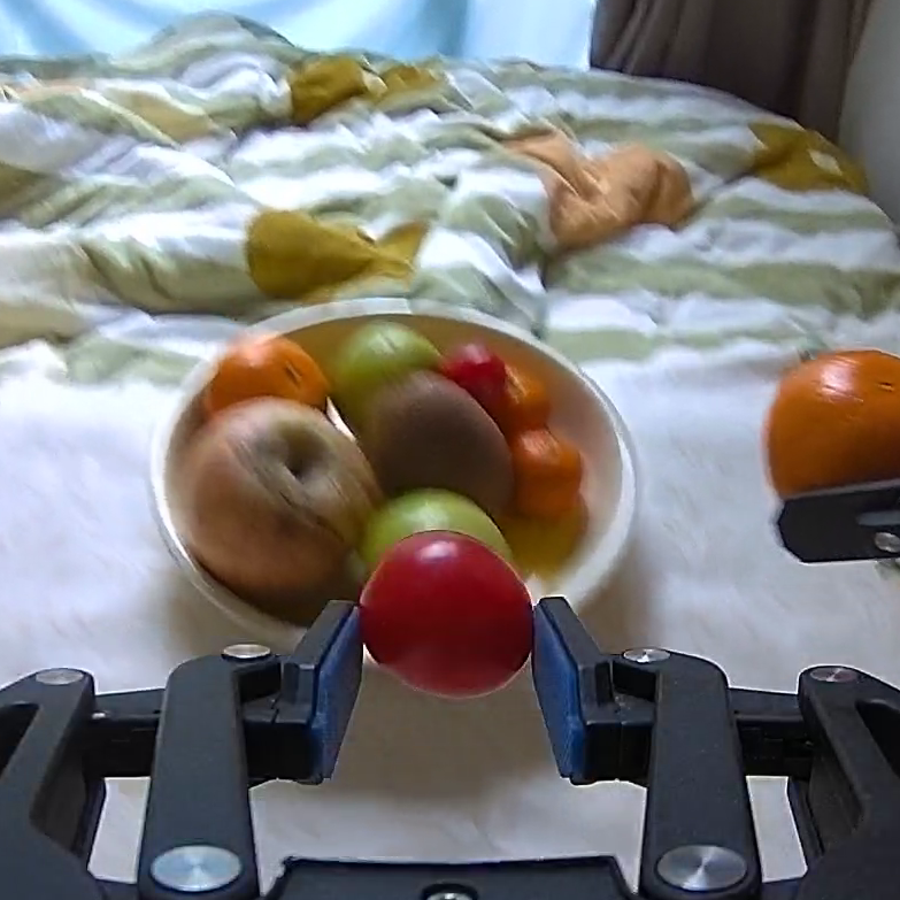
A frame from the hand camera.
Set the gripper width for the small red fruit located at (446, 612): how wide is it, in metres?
0.030 metres
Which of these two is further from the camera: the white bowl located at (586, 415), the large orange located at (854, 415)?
the white bowl
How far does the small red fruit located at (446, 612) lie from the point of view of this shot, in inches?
5.5 inches
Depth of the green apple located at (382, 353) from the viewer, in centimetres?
36.1 centimetres
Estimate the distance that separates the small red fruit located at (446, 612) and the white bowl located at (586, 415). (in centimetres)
24.5 centimetres
